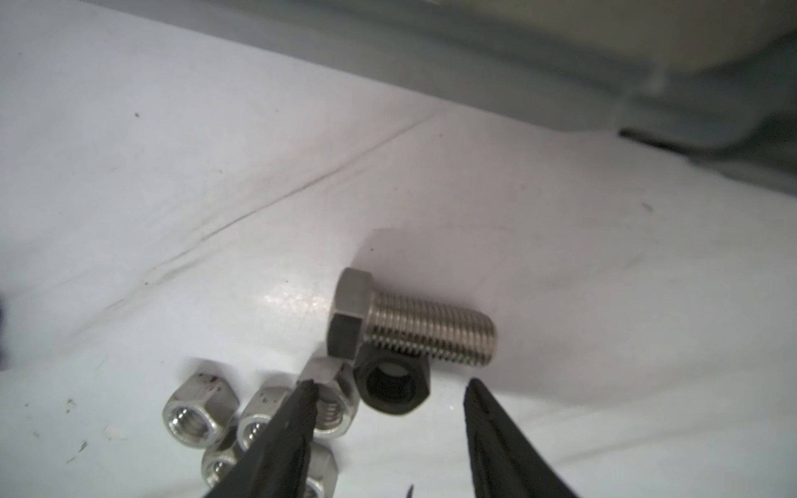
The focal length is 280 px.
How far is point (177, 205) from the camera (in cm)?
9.8
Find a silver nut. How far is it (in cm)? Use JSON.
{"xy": [200, 408], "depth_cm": 10.8}
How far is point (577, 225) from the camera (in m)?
0.083
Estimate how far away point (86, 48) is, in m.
0.088
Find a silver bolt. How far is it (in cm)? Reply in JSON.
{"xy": [411, 325], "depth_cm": 7.8}
